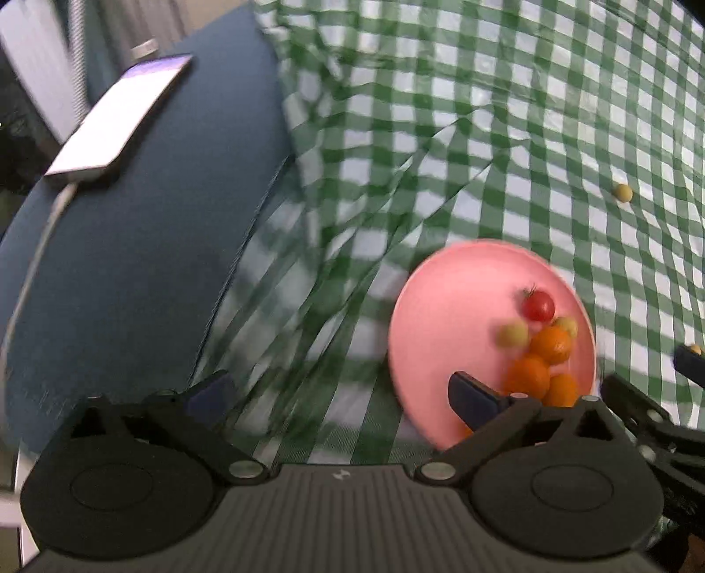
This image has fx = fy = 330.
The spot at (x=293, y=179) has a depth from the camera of 32.4 cm.
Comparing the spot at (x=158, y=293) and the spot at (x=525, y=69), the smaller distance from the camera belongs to the spot at (x=158, y=293).
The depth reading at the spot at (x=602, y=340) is 25.8 cm.
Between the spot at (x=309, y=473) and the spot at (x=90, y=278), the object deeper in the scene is the spot at (x=90, y=278).
